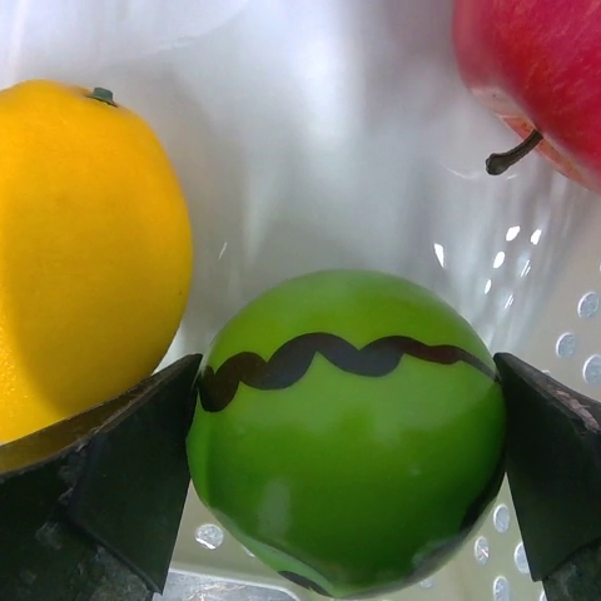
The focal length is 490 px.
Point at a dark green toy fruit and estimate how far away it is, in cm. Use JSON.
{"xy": [346, 438], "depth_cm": 9.4}
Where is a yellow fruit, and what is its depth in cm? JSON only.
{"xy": [70, 238], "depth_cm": 9.7}
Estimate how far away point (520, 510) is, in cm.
11.6
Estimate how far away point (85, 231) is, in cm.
9.9
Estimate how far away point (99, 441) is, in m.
0.083
